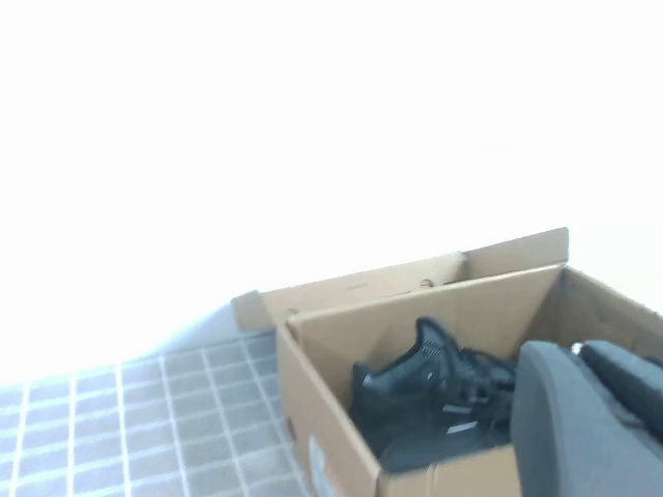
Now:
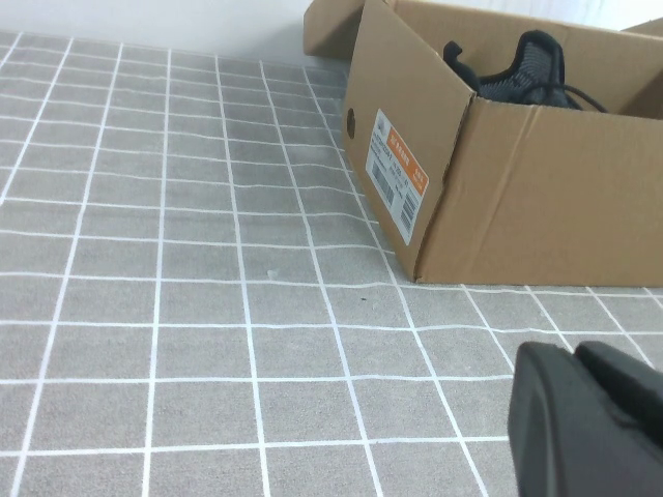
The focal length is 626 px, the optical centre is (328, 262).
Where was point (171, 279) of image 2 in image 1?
out of view
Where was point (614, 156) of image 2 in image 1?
[514, 470]
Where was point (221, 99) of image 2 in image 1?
[172, 417]
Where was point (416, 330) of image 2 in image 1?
out of view
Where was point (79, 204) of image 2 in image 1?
out of view
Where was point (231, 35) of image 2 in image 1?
[171, 335]
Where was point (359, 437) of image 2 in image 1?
out of view
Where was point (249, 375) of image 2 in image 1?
out of view
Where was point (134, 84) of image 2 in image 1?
[91, 427]
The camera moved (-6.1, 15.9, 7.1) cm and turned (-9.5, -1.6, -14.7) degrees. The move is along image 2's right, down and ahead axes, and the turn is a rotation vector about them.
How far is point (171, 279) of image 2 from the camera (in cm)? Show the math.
In image 1: out of view, so can't triangulate
Estimated depth: about 36.4 cm
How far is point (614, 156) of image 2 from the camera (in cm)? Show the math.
In image 1: (514, 470)
Lens distortion: small
With the camera's turn undone = (514, 470) rotated by (9.5, 1.6, 14.7) degrees = (480, 402)
Parallax in y = 402 - 156 = 246 px
Pixels from centre = 402 - 262 = 140 px
Depth = (focal length * move down - pixels from centre * move ahead) / parallax = (626 * 15.9 - 140 * 7.1) / 246 = (9953.4 - 994) / 246 = 8959.4 / 246 = 36.4 cm
